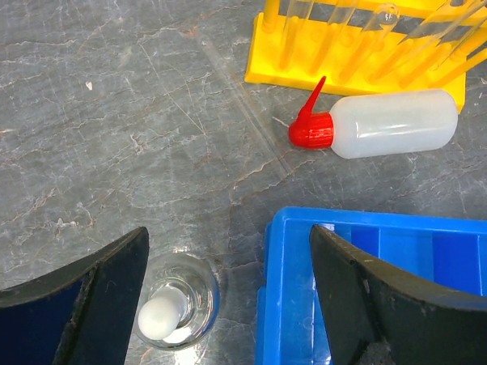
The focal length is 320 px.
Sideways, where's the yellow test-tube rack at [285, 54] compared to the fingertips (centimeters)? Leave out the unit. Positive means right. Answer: +5.3
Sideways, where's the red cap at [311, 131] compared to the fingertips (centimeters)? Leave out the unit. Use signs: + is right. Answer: +7.5
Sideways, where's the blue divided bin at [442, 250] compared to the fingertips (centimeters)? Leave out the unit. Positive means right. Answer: +20.2
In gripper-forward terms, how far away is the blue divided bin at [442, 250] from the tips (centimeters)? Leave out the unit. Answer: 6.9
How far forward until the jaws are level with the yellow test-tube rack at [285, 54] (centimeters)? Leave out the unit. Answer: 22.1
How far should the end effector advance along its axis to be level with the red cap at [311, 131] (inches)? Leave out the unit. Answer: 5.9
